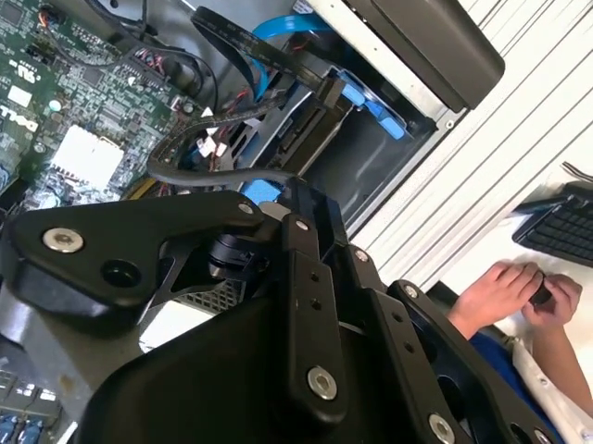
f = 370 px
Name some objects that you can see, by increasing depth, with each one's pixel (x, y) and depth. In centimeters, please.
blue flat cable: [280, 25]; 17.0 cm
green circuit board: [43, 94]; 28.7 cm
black keyboard: [564, 230]; 60.5 cm

